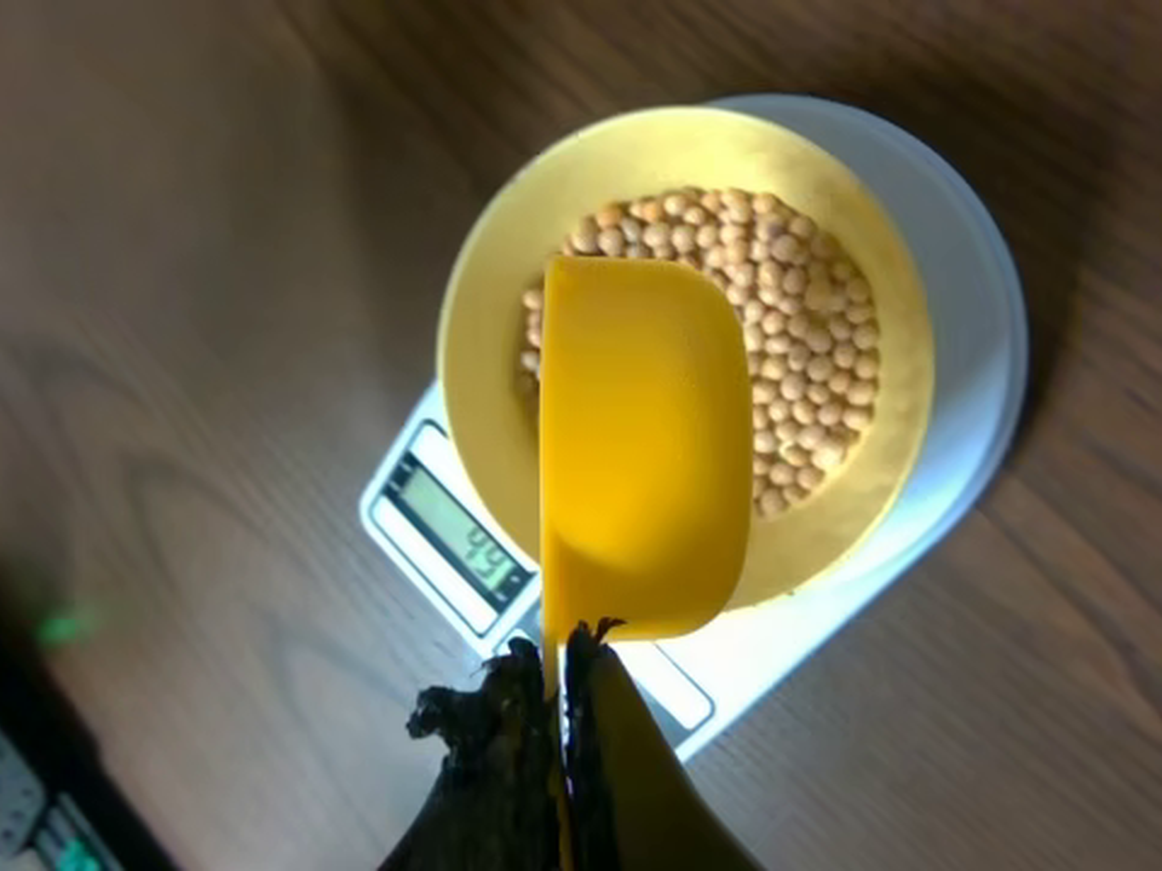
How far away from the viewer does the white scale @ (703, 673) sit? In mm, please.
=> 251 millimetres
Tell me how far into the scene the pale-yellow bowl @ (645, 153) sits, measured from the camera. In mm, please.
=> 192 millimetres
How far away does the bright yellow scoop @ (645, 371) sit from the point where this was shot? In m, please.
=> 0.111 metres
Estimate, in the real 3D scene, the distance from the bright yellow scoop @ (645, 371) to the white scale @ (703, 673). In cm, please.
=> 16.9 centimetres
